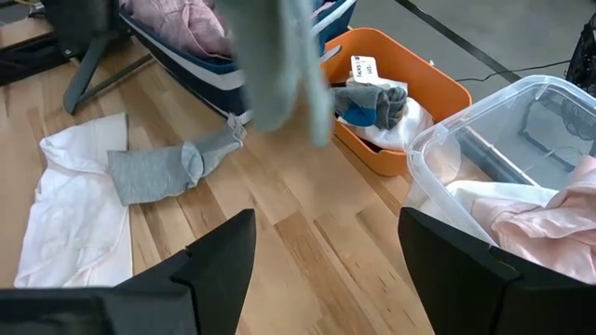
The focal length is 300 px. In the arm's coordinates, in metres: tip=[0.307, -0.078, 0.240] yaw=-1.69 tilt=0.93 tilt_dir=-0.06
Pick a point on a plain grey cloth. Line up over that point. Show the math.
Plain grey cloth: pixel (153, 172)
Going straight down, the gripper lands at: (332, 313)
Offset right in the picture ≈ -0.231 m
Offset up in the picture ≈ 0.168 m
Picture right, in the arm's axes = (cos(yaw), sin(yaw)) = (cos(-1.69), sin(-1.69)) = (-0.119, -0.993)
Picture up, in the arm's axes = (-sin(yaw), cos(yaw)) = (0.993, -0.119)
Move = offset right × picture right + offset up × picture up = -0.231 × (-0.119, -0.993) + 0.168 × (0.993, -0.119) = (0.194, 0.209) m
Target = tip + move = (0.307, -0.078) + (0.194, 0.209) = (0.501, 0.131) m
Length of the move = √(0.194² + 0.209²) = 0.285 m
Lined up before moving (within 0.02 m)? 0.285 ≥ 0.02, so no
